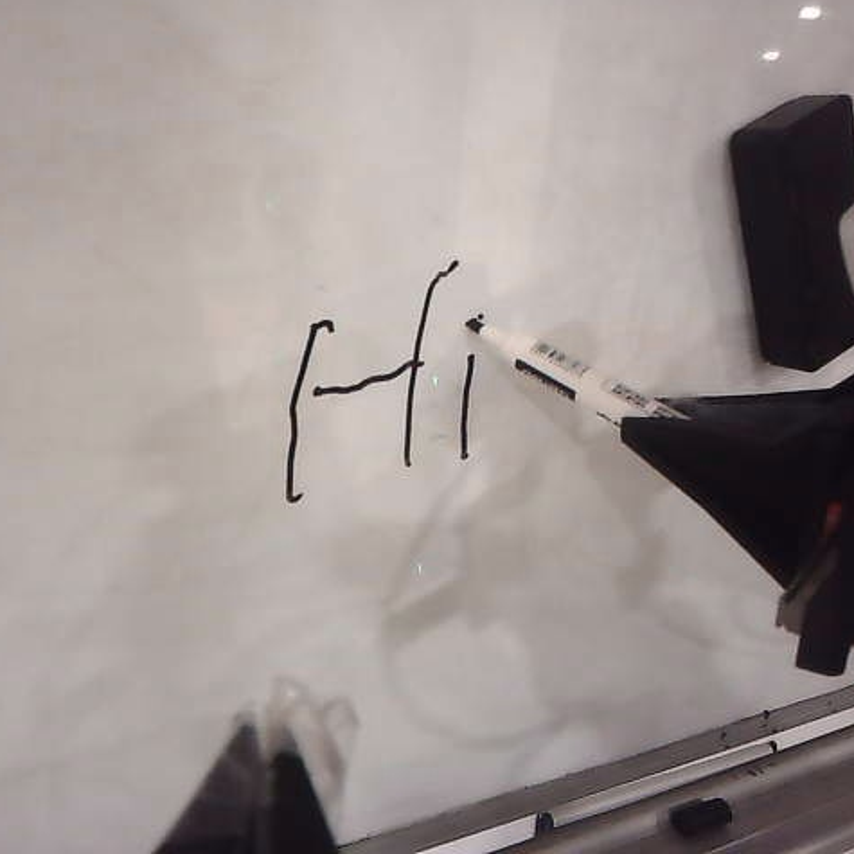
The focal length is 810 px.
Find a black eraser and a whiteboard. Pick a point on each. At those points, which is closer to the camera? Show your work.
Black eraser: at (802, 225), depth ≈ 37.4 cm
Whiteboard: at (18, 261), depth ≈ 26.8 cm
Compare the depths: 26.8 < 37.4
Closer to the camera: whiteboard
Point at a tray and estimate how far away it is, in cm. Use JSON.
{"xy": [784, 768], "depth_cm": 52.5}
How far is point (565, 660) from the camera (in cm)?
43.5
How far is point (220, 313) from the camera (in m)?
0.301
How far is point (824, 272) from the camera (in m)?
0.387
